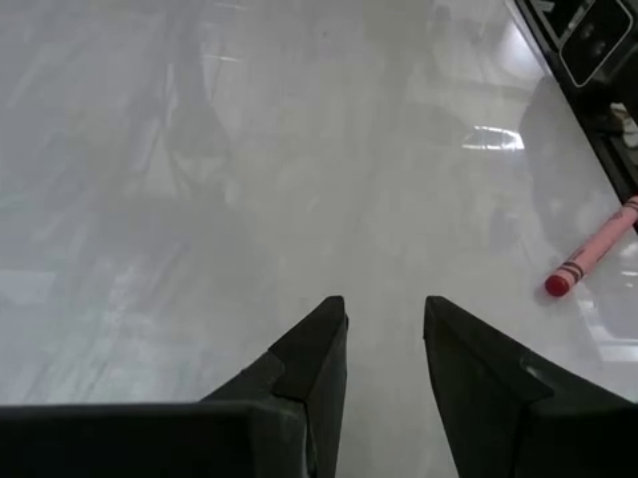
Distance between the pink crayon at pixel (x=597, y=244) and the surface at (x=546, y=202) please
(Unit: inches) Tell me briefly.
Approximately 1.3 inches.

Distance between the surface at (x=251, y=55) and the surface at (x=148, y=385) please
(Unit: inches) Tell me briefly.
Approximately 7.2 inches.

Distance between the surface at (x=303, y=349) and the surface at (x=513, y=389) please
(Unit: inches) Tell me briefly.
Approximately 1.4 inches.

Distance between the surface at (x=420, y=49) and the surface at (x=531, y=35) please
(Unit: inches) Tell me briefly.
Approximately 4.0 inches.

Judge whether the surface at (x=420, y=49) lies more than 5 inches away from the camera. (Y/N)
Y

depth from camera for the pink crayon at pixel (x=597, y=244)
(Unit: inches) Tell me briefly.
The pink crayon at pixel (x=597, y=244) sits about 7.0 inches away.

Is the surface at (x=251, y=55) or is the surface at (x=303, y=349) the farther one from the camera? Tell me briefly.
the surface at (x=251, y=55)

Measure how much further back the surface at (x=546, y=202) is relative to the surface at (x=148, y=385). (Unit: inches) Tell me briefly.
My estimate is 2.9 inches.

